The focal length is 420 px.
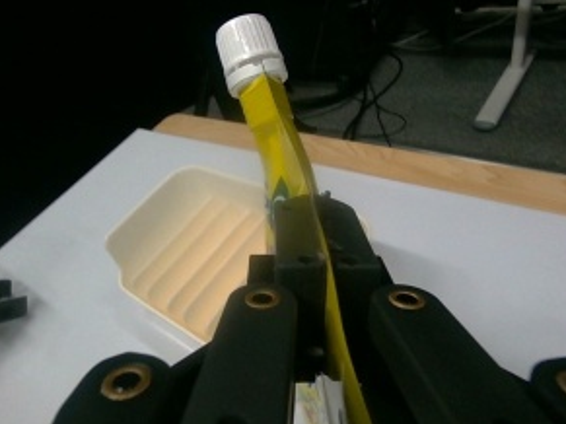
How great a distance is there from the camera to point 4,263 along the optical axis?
1.854 ft

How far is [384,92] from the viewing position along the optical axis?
5.734ft

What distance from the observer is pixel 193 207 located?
45.0 centimetres

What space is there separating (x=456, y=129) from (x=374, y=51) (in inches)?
23.71

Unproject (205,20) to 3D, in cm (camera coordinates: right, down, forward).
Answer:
(-28.3, -69.3, 151.6)

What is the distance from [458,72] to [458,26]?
38.1 centimetres

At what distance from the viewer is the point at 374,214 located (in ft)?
1.503

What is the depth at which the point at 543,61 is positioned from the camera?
1.625 meters

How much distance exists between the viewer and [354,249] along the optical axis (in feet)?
0.287

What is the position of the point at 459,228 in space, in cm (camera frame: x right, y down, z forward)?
(17.2, 1.6, 41.8)

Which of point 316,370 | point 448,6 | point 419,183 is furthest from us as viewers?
point 448,6

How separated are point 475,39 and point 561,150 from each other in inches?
31.04

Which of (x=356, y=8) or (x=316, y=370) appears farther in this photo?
(x=356, y=8)

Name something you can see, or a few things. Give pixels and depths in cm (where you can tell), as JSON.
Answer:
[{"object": "thin yellow pouch", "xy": [284, 144]}, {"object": "tray", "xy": [181, 247], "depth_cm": 41.7}]

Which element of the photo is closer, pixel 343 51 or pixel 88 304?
pixel 88 304

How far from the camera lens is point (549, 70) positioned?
1.582m

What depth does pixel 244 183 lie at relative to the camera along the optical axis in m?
0.413

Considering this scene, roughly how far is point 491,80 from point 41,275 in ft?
5.437
